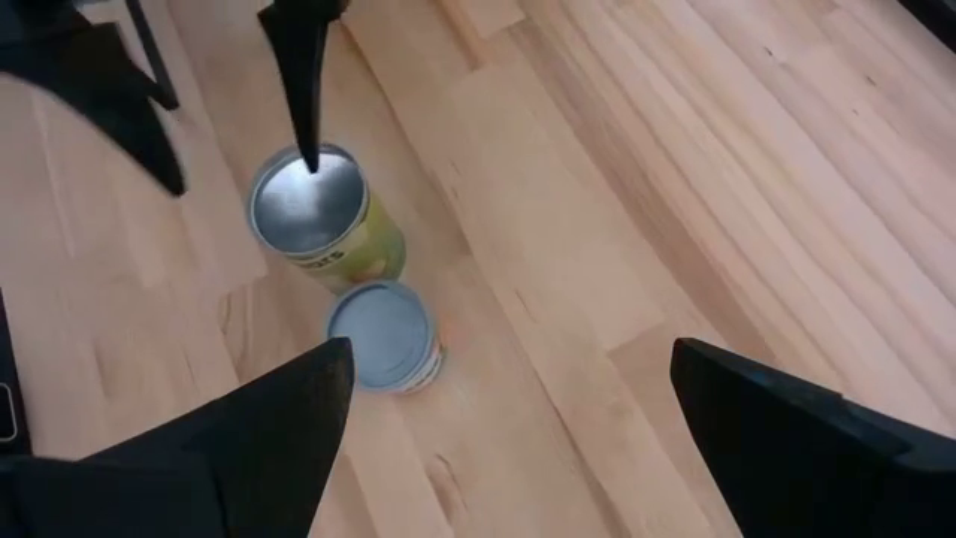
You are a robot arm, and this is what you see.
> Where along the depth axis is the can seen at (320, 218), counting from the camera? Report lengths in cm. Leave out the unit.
25.9
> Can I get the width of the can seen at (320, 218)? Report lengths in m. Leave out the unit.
0.057
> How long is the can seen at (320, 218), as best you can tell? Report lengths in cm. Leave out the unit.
8.5
